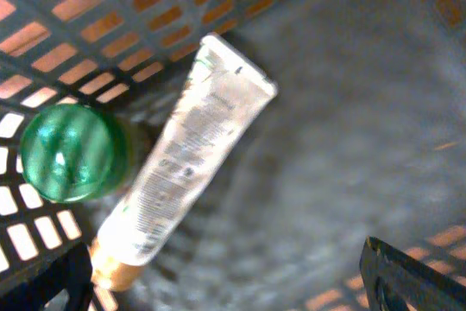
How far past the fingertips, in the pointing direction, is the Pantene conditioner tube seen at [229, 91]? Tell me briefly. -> Close to 5.9 inches.
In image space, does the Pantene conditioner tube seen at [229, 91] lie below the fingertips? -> No.
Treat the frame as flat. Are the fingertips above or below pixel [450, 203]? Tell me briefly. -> The fingertips appear below pixel [450, 203] in the frame.
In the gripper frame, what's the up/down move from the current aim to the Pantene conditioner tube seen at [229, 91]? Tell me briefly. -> Roughly 0.8 inches up.
